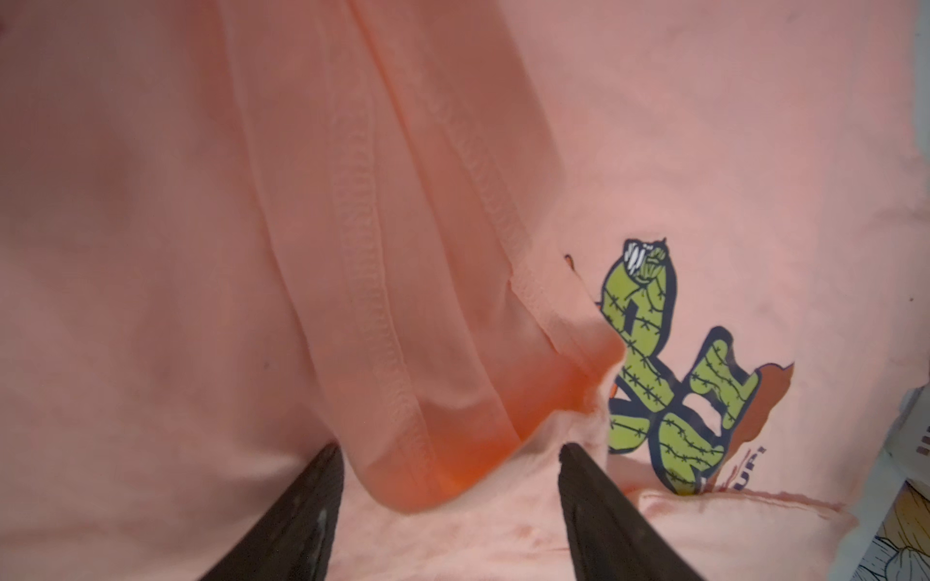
Based on this wrist cam shot, is the peach T-shirt at [705, 150] left of where the TCP is now? Yes or no?
=> no
How deep is the peach T-shirt at [705, 150] relative to the fingertips, in the gripper's pointing direction?
=> 7.6 cm
Measure how far the peach T-shirt at [705, 150] sits above or below the gripper's centerline in the wrist view.
=> 7.3 cm up
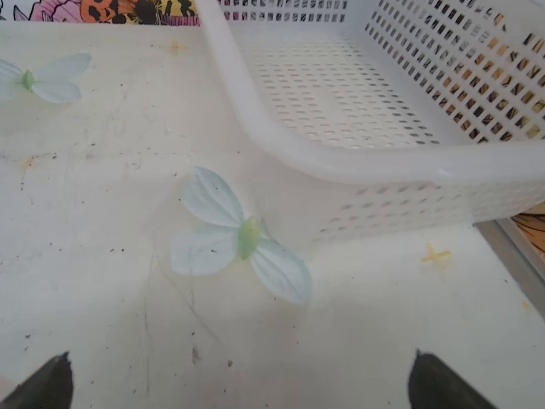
Based on this wrist cam shot, is the basket at [451, 165] left of where the TCP is now? Yes or no?
=> no
How deep is the basket at [451, 165] relative to the fingertips, in the gripper's pointing direction?
=> 5.1 cm
Measure how far the basket at [451, 165] sits above or below the gripper's centerline in the wrist view.
=> 3.5 cm up
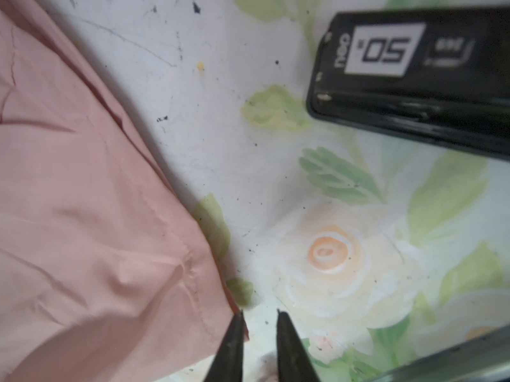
Based on this wrist cam shot, is the white label at [385, 50] left of where the TCP is now? Yes or no?
=> no
How deep is the white label at [385, 50] relative to the fingertips, in the gripper's pointing direction?
=> 1.9 cm
Measure how far the white label at [385, 50] sits above or below the gripper's centerline in the wrist view.
=> 9.7 cm up
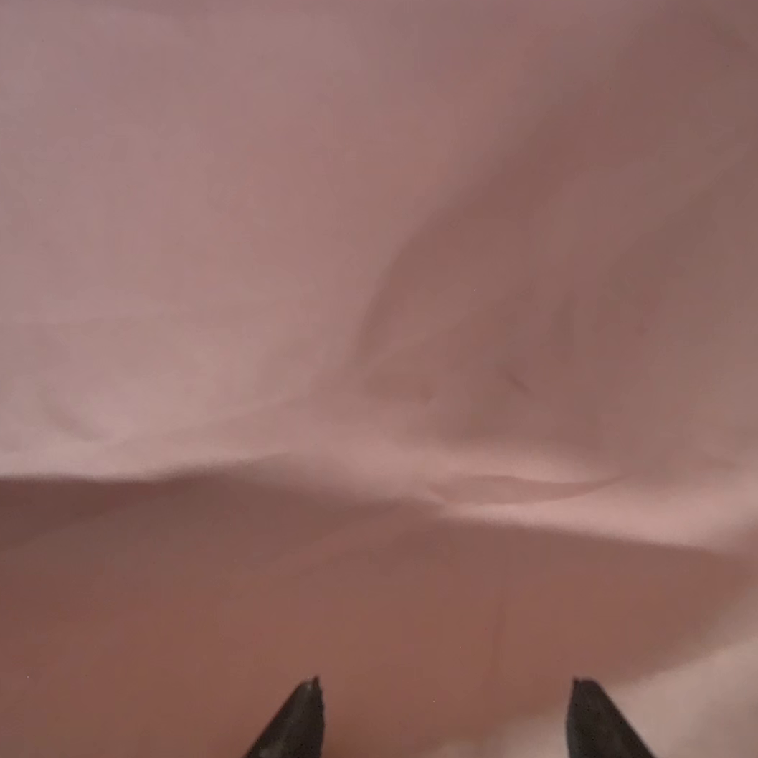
How deep is the pink cloth at [442, 352] relative to the fingertips, in the gripper's pointing direction?
=> 5.7 cm
Measure how far the pink cloth at [442, 352] sits above or below the gripper's centerline in the wrist view.
=> 4.9 cm up
